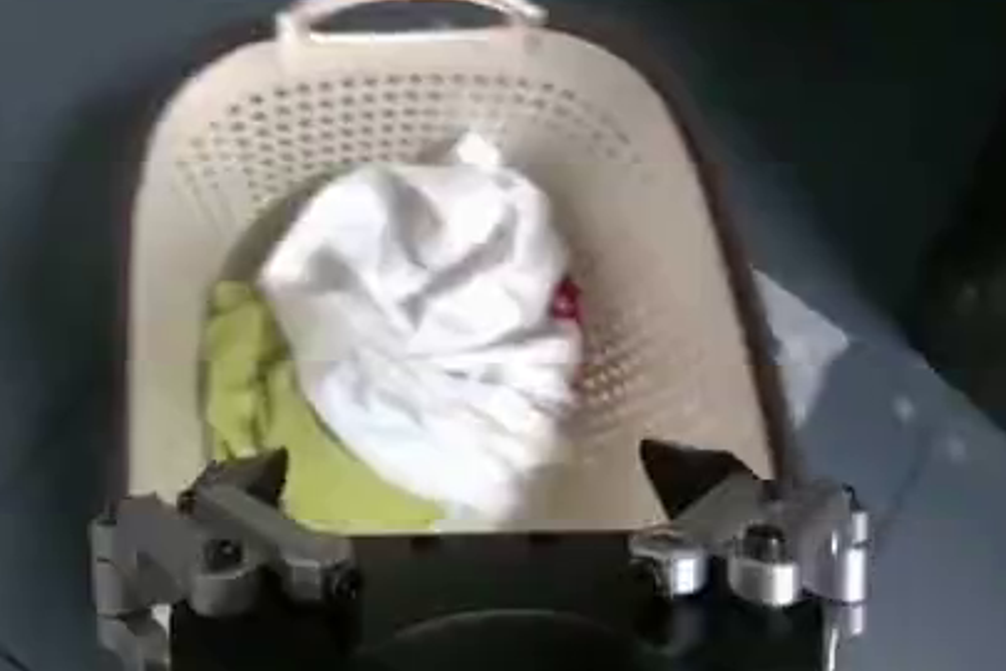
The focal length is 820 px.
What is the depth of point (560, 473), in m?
0.525
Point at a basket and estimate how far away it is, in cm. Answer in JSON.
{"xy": [311, 103], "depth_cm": 47.7}
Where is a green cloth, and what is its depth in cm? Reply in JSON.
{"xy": [339, 498], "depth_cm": 45.6}
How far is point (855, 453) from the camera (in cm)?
58.9
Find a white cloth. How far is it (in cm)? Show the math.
Position in the image: (411, 279)
Edges: (373, 166), (513, 511)
Apparent size = sqrt((513 - 373)^2 + (511 - 166)^2) = 372 px
Actual size: about 22.8 cm
Distance = focal length * actual size / apparent size = 820 * 22.8 / 372 = 50.3 cm
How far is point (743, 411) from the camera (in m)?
0.383
